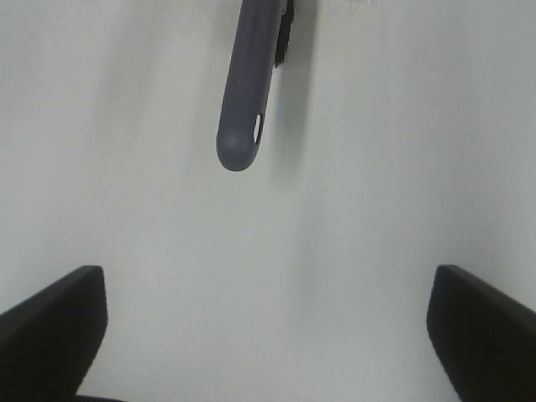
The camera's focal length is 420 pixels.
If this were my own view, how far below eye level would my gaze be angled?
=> 81°.
